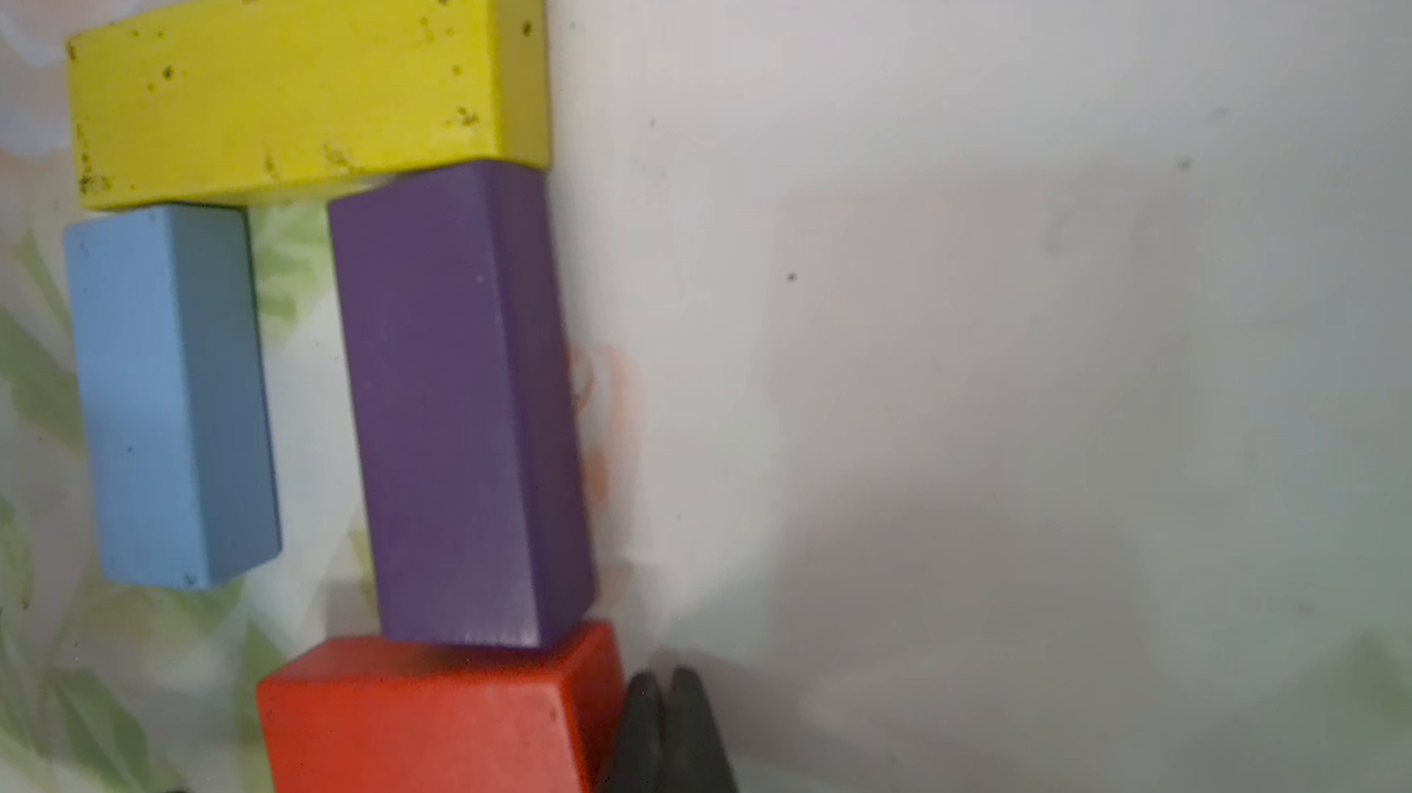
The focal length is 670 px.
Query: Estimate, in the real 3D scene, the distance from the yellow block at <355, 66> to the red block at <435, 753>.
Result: 0.091 m
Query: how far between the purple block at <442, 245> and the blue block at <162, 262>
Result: 0.058 m
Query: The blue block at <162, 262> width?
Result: 0.032 m
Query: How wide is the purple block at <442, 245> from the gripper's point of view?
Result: 0.031 m
